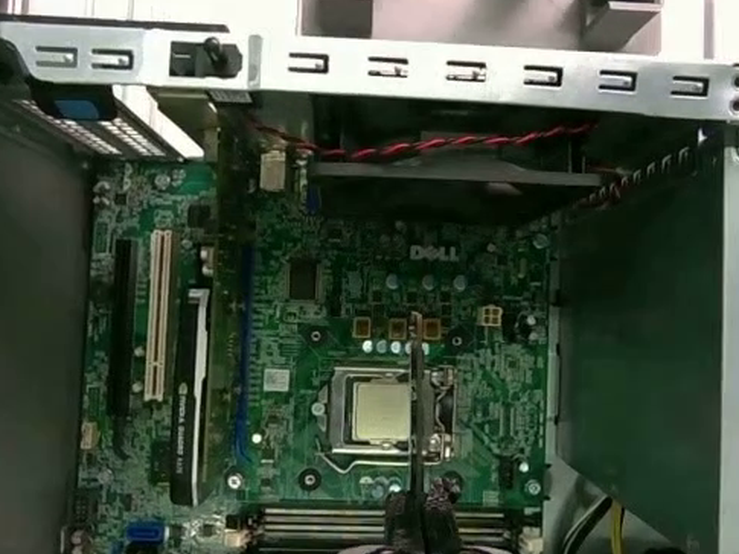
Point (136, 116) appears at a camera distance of 243 mm.
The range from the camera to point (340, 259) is 323 mm.
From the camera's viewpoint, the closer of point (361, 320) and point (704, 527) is point (704, 527).
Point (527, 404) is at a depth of 323 mm.
